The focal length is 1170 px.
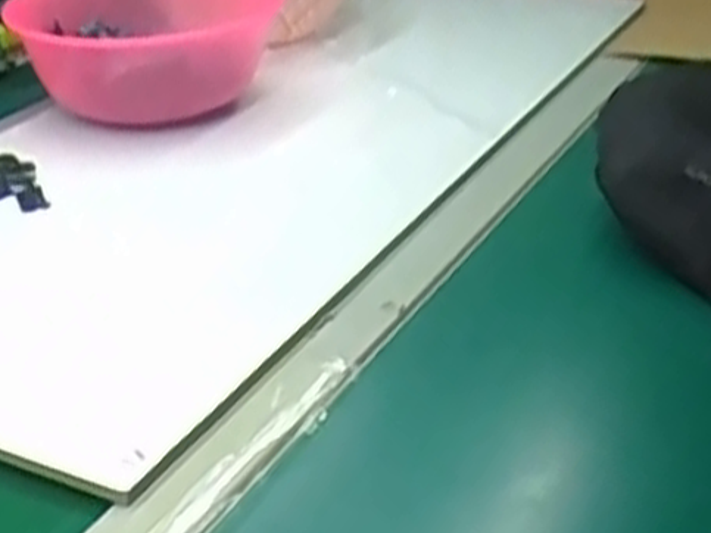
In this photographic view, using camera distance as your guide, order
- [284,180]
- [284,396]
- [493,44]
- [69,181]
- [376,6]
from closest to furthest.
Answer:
[284,396]
[69,181]
[284,180]
[493,44]
[376,6]

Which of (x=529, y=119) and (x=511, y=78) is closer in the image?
(x=529, y=119)

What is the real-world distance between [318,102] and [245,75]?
0.065 m

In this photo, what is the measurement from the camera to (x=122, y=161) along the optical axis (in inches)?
31.44

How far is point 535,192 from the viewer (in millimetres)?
629

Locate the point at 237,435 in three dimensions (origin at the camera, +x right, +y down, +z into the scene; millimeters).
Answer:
(-51, 73, 506)

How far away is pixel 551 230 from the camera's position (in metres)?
0.620

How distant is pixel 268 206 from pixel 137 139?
0.106 meters

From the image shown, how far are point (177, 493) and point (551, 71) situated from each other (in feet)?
1.585

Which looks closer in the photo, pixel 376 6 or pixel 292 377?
pixel 292 377

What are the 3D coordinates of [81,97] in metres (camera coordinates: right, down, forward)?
(-0.186, -0.115, 0.789)

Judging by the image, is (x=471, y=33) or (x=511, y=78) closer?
(x=511, y=78)

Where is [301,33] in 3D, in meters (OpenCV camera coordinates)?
(-0.044, -0.189, 0.942)

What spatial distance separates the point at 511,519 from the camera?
1.547 feet

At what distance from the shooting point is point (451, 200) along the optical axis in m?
0.795

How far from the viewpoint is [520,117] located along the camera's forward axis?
2.613 feet

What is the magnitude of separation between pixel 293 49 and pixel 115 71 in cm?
21.4

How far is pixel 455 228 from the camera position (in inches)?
29.29

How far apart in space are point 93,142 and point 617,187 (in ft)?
1.153

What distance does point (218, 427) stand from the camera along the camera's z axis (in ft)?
1.674

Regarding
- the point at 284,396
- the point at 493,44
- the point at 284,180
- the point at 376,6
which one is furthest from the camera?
the point at 376,6

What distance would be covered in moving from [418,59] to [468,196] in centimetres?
27.5

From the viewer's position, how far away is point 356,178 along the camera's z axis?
2.698 feet
